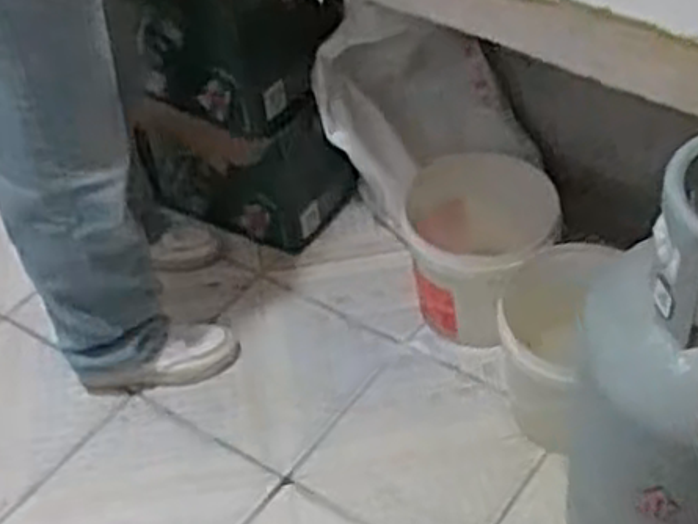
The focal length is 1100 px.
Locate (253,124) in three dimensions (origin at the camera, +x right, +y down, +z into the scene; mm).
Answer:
(-158, -230, 1868)

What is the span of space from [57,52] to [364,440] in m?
0.713

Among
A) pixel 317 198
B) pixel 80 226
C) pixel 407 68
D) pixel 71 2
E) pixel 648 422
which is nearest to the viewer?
pixel 648 422

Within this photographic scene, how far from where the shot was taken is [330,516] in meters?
1.602

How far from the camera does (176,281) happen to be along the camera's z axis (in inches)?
76.40

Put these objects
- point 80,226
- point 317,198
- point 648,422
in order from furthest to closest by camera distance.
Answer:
1. point 317,198
2. point 80,226
3. point 648,422

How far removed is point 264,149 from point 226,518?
0.625 meters

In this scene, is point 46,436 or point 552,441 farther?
point 46,436

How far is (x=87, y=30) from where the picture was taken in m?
1.345

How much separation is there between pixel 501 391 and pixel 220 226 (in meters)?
0.611

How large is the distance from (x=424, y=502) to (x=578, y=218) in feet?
1.978

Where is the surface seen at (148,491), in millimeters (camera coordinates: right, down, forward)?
(-291, 337, 1658)

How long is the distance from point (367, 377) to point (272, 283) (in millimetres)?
258

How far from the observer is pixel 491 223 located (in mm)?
1938

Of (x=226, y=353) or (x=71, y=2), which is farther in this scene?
(x=226, y=353)

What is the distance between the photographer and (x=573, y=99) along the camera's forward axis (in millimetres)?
1719

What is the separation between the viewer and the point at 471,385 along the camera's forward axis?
1725mm

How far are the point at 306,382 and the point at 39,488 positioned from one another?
42.0 cm

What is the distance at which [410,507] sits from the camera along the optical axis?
158.1cm

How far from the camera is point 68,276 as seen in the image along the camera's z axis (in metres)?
1.609

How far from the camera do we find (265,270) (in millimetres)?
1923

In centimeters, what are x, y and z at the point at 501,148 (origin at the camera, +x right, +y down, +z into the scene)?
(25.9, -19.3, 184.4)

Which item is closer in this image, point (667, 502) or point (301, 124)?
point (667, 502)
